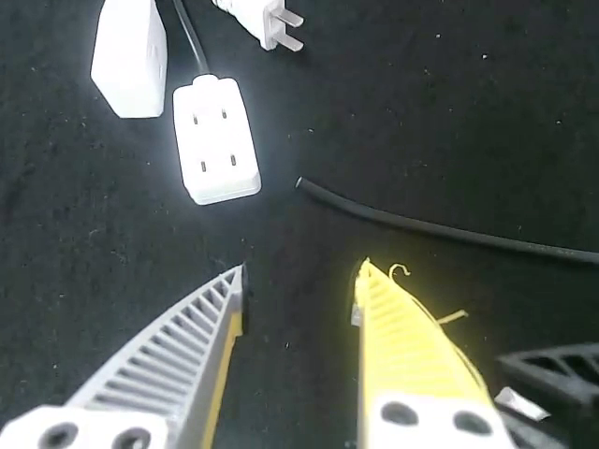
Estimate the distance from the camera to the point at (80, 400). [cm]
7.5 centimeters
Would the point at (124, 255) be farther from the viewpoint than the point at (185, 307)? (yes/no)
yes
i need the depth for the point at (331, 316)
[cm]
17.3 centimeters
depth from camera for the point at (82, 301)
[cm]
17.4 centimeters
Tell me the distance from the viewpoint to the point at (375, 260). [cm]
17.8 centimeters
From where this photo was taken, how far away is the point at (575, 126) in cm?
19.4 centimeters
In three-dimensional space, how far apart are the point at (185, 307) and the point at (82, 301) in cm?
9.7 centimeters
